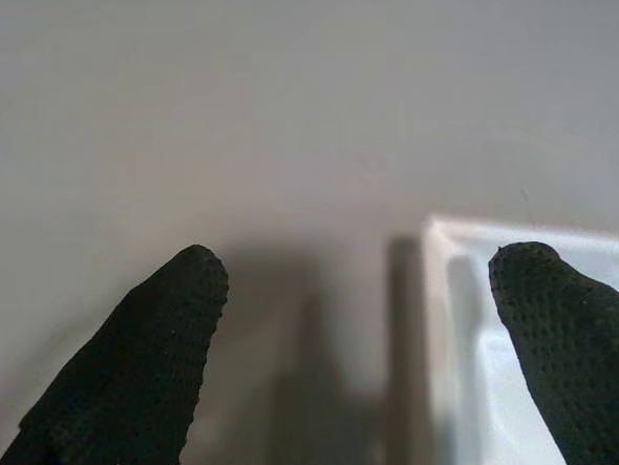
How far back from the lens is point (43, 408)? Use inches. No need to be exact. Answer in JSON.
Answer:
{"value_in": 2}
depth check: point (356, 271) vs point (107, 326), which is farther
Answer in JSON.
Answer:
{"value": "point (356, 271)"}
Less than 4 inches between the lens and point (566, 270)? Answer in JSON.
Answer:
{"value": true}
